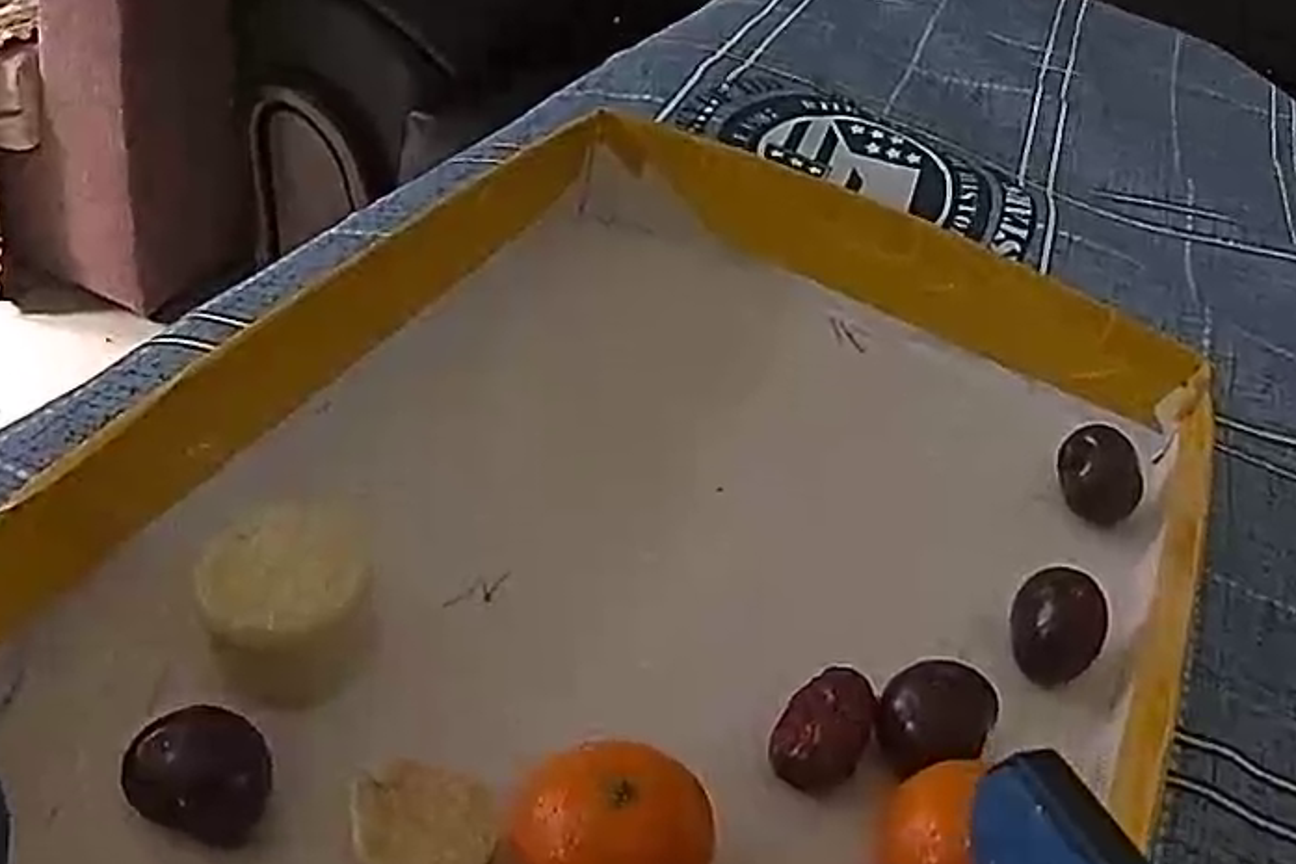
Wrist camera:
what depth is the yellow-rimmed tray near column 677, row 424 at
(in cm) 32.7
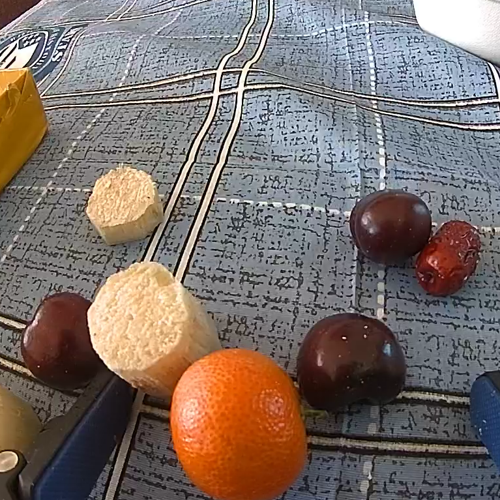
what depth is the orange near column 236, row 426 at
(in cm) 7.4
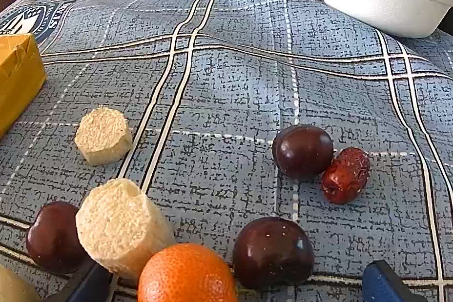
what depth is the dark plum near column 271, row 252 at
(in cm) 9.9
